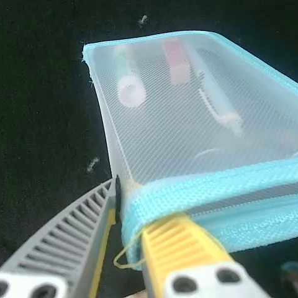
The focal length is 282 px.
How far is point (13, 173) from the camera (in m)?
0.27
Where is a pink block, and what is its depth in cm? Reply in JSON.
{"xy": [175, 62], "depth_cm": 25.4}
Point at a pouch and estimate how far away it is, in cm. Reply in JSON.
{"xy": [205, 124], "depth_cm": 20.0}
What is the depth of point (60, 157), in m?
0.28
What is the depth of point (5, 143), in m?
0.28
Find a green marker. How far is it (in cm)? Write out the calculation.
Location: (128, 87)
Endpoints: (117, 77), (138, 75)
Apparent span = sqrt((138 - 117)^2 + (77 - 75)^2) = 21 px
Actual span ≈ 1.8 cm
Depth = focal length * actual span / apparent span = 282 * 1.8 / 21 = 24.2 cm
